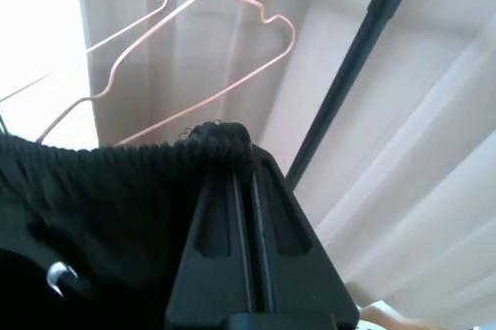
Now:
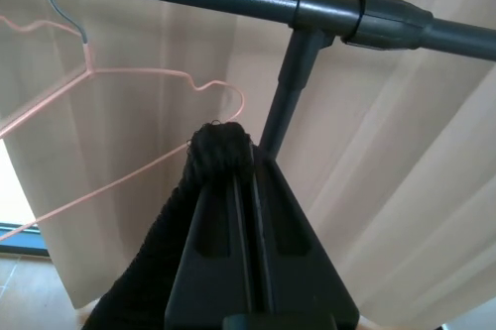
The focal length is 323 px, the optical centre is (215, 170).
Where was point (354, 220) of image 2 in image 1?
[401, 197]
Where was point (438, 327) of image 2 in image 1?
[469, 329]
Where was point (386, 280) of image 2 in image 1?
[422, 269]
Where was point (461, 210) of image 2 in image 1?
out of view
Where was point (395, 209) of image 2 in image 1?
[446, 191]
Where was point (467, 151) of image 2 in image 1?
out of view
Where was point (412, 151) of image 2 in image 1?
[476, 129]
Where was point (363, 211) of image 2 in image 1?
[412, 189]
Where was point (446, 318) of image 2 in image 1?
[481, 321]
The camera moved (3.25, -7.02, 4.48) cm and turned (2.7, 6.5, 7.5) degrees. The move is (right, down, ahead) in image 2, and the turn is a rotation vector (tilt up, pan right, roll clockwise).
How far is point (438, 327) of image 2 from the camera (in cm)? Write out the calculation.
Same point in image 1: (469, 329)
Lens distortion: small
With the camera's turn undone = (469, 329) rotated by (-2.7, -6.5, -7.5) degrees = (437, 304)
Disparity in y = 304 - 327 = -23 px
Pixels from centre = 304 - 170 = 134 px
Depth = (focal length · move down - pixels from centre · move ahead) / disparity = (323 · (-7.02) - 134 · 4.48) / (-23) = (-2267.46 - 600.32) / (-23) = -2867.78 / (-23) = 124.7 cm
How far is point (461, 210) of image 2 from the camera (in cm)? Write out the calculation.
Same point in image 1: out of view, so can't triangulate
Depth ≈ 74.0 cm
